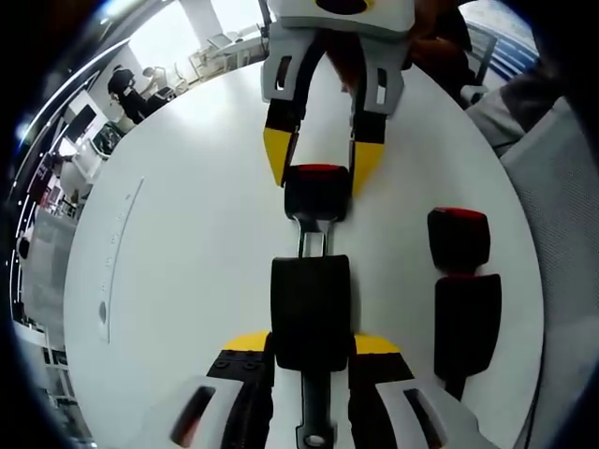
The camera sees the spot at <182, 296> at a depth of 0.159 m.
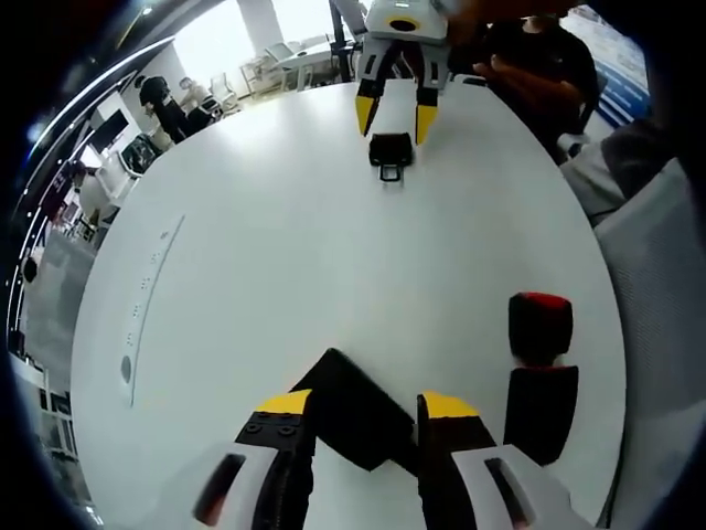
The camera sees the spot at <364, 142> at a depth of 0.275 m.
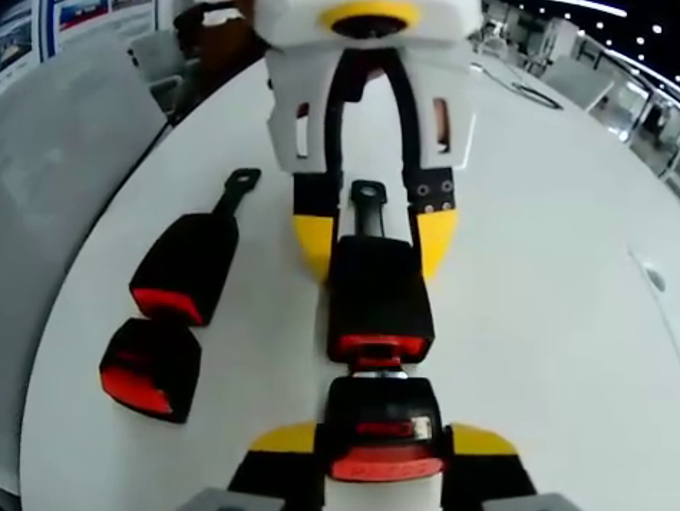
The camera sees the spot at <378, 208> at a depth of 0.224 m.
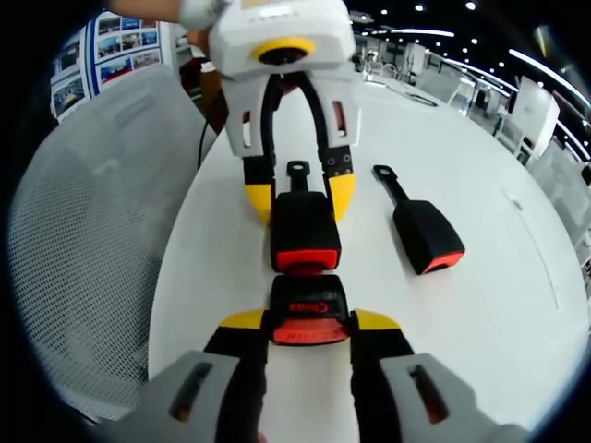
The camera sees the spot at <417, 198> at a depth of 0.209 m.
